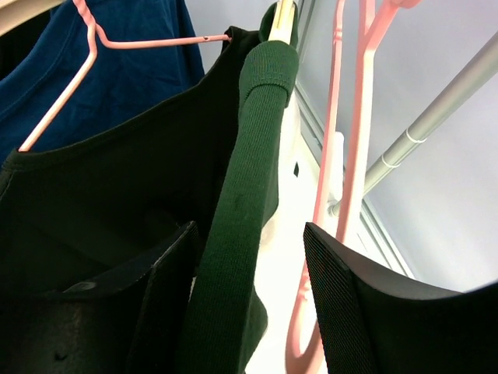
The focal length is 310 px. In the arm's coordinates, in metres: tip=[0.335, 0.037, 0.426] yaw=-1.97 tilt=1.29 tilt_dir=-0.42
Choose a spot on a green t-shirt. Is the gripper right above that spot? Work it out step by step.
Green t-shirt: pixel (242, 179)
Where the gripper would land: (248, 230)
Offset right in the image ≈ -0.003 m
Offset up in the image ≈ 0.011 m
Image right, in the arm's axes = (cos(yaw), sin(yaw)) = (cos(-1.97), sin(-1.97)) = (-0.389, -0.921)
Image up, in the arm's axes = (-sin(yaw), cos(yaw)) = (0.921, -0.389)
Move = offset right * image right + offset up * image up = -0.003 * (-0.389, -0.921) + 0.011 * (0.921, -0.389) = (0.011, -0.002) m
Target = tip + move = (0.335, 0.037) + (0.011, -0.002) = (0.346, 0.035) m
Length of the move = sqrt(0.011^2 + (-0.002)^2) = 0.011 m
Lined up (within 0.02 m)? 0.011 < 0.02, so yes
